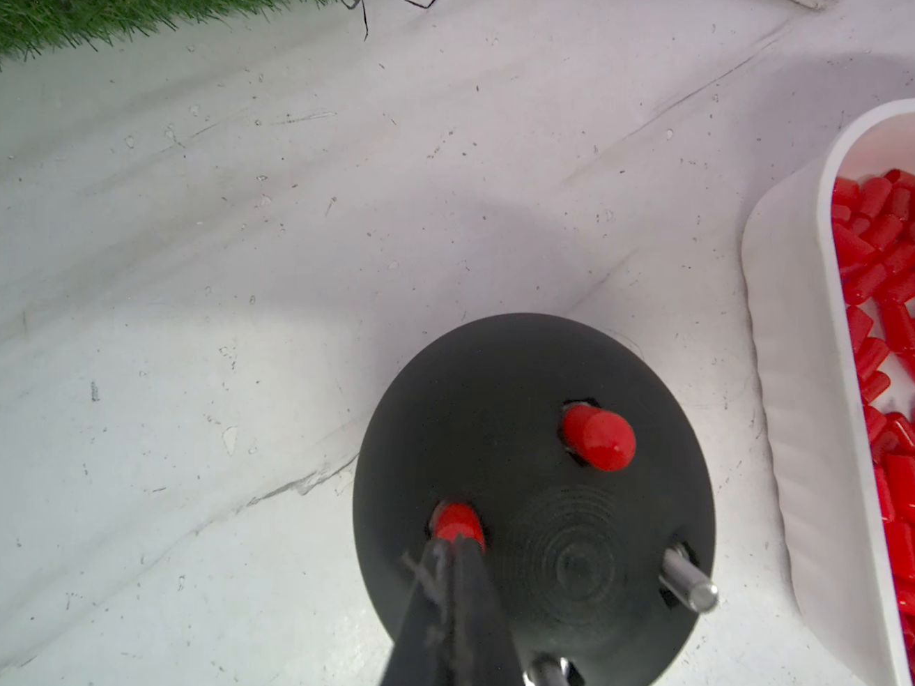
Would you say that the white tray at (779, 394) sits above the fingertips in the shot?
Yes.
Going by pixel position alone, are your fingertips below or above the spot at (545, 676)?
The fingertips appear above the spot at (545, 676) in the image.
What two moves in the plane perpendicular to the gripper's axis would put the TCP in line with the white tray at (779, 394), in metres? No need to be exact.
You'd move 0.15 m right and 0.05 m down.
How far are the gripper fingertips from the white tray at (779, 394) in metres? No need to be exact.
About 0.19 m from the white tray at (779, 394).
